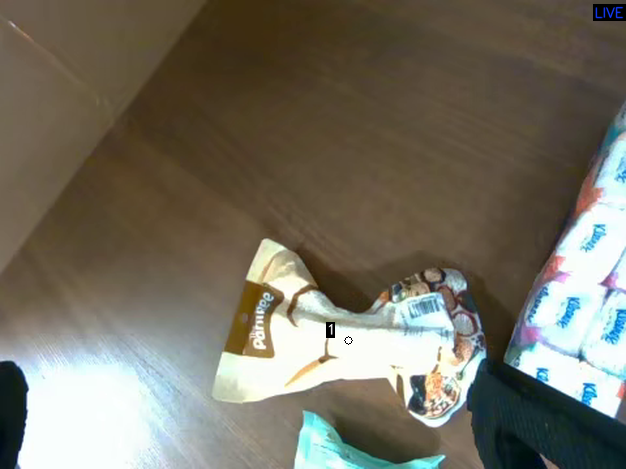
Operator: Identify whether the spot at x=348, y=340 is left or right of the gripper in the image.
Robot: right
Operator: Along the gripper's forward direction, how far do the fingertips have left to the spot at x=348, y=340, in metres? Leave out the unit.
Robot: 0.203
